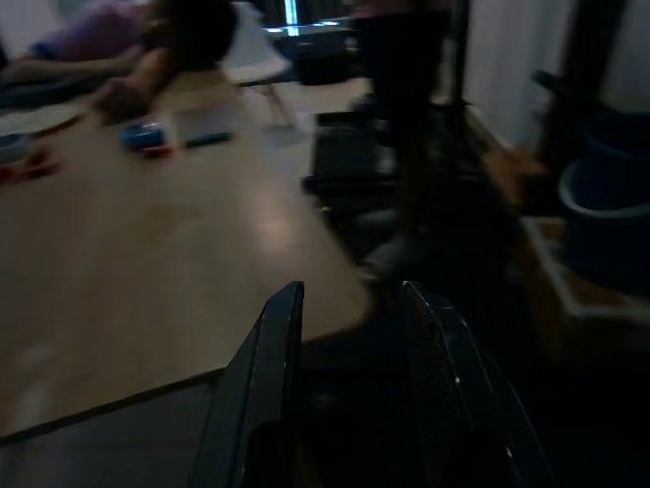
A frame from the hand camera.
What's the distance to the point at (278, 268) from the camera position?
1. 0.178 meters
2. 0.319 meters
2. 0.319 meters
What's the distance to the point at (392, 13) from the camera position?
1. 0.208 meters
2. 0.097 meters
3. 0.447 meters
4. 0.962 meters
4. 0.962 meters
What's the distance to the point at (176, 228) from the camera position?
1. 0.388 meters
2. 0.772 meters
1. 0.388 meters
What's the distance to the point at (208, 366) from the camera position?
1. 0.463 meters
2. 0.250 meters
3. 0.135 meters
2. 0.250 meters
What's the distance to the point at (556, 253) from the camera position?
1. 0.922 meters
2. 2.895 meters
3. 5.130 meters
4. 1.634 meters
1. 0.922 meters
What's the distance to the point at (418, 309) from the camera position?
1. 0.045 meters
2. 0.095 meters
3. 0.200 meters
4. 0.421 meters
2. 0.095 meters
